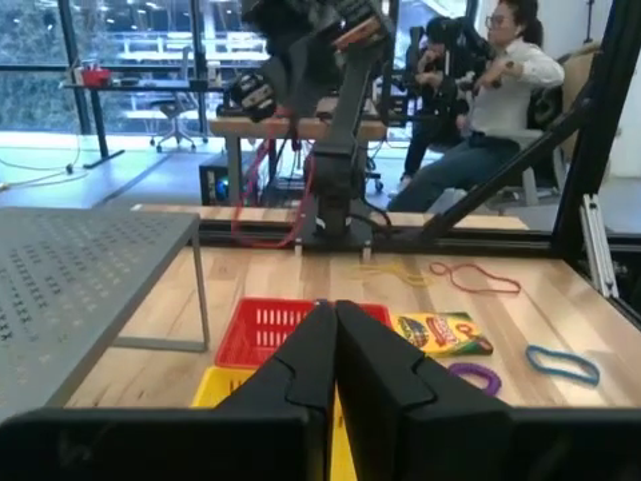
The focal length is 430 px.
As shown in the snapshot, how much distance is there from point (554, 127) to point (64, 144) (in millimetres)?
4803

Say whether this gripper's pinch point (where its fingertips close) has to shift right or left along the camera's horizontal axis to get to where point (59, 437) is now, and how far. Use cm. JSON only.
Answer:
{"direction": "left", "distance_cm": 2.5}

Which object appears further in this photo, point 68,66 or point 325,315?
point 68,66

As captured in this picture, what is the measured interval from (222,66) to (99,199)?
156.2 centimetres

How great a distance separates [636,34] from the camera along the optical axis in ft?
1.834

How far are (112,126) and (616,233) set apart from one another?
4.484 meters

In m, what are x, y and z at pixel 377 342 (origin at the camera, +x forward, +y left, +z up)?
(0.080, -0.010, -0.019)

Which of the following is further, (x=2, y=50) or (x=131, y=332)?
(x=2, y=50)

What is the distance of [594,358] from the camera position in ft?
1.540

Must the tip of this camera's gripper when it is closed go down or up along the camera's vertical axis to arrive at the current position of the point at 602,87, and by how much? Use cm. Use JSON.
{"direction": "up", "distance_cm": 22.2}

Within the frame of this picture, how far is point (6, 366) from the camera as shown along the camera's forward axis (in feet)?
0.663

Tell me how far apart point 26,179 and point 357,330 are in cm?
450.9

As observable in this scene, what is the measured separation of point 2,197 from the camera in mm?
3267

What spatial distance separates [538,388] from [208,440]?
0.466 m

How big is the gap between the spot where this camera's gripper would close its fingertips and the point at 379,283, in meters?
0.504

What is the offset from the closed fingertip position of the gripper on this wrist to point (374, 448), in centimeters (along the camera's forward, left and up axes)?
(-3.7, -0.5, -1.5)

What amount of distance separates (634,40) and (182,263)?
0.674 meters

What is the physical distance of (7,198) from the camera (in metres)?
3.269

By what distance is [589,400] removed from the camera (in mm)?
413

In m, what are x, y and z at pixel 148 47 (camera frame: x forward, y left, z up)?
(3.859, 1.568, 1.760)

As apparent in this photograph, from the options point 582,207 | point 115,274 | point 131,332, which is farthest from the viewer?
point 582,207

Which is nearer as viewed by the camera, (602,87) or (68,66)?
(602,87)

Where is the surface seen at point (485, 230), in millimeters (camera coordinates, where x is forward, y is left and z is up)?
(747, -278, 17)

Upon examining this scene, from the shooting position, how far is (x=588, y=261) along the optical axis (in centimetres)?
66.0

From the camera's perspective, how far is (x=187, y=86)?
3.757m

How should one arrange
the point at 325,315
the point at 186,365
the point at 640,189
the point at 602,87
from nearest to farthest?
the point at 325,315 < the point at 186,365 < the point at 602,87 < the point at 640,189

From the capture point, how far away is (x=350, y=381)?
3.39 inches
